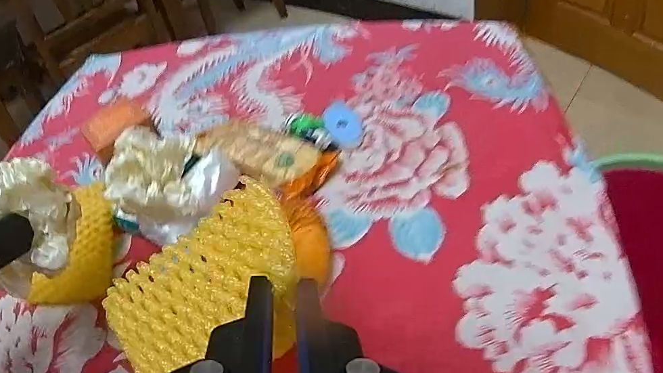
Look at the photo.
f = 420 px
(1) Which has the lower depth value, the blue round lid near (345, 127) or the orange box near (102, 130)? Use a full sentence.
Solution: In the comparison between the blue round lid near (345, 127) and the orange box near (102, 130), the closer to the camera is the orange box.
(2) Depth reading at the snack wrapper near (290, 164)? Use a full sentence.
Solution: From where the picture was taken, the snack wrapper near (290, 164) is about 0.266 m away.
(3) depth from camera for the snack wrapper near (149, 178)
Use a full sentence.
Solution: The camera's distance to the snack wrapper near (149, 178) comes out to 0.221 m.
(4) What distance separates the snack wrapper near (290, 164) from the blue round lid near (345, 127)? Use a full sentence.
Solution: The actual distance between the snack wrapper near (290, 164) and the blue round lid near (345, 127) is close to 0.068 m.
